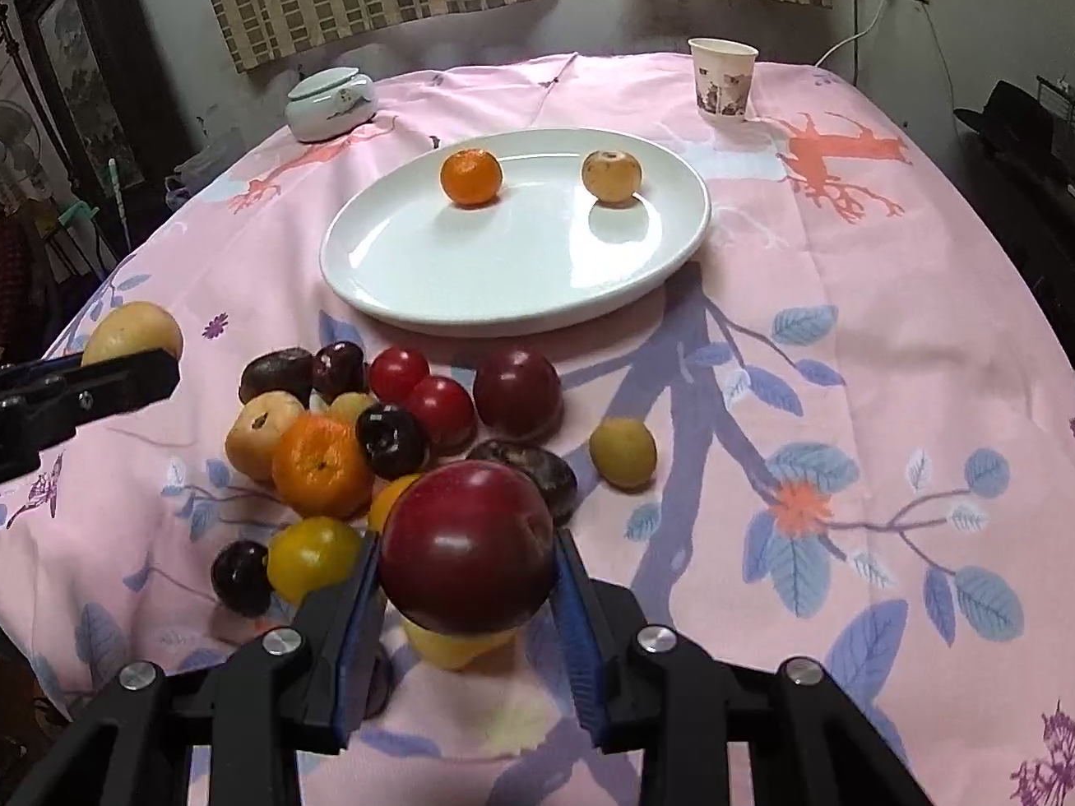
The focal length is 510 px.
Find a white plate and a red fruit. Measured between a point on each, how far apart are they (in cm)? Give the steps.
White plate: pixel (539, 260), depth ~ 29.9 cm
Red fruit: pixel (470, 535), depth ~ 10.3 cm
Gap in the image plane ~ 12.8 cm
Depth gap = 29.9 - 10.3 = 19.6 cm
Straight-line distance = sqrt(gap in the image plane**2 + depth gap**2) = sqrt(12.8**2 + 19.6**2) = 23.4 cm
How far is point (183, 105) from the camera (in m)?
1.32
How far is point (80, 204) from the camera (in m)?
1.33
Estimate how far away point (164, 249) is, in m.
0.49
